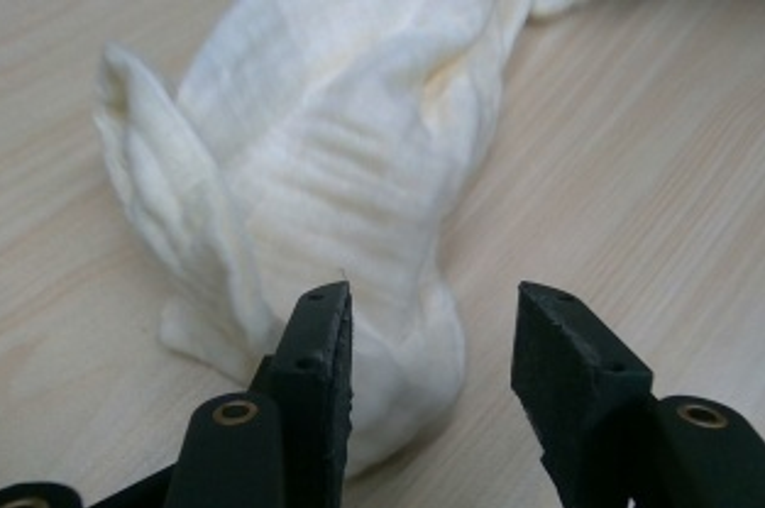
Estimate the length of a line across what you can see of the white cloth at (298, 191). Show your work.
Actual span ≈ 9.8 cm
Edges: (101, 135), (435, 230)
Apparent span = sqrt((435 - 101)^2 + (230 - 135)^2) = 347 px
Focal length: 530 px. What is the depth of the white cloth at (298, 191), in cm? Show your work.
Distance from the camera = focal length * actual span / apparent span = 530 * 9.8 / 347 = 15.0 cm
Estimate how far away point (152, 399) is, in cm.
13.6
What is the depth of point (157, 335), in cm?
14.4
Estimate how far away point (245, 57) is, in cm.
16.4
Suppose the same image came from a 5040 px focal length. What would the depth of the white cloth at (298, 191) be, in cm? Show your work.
Distance from the camera = focal length * actual span / apparent span = 5040 * 9.8 / 347 = 142.3 cm
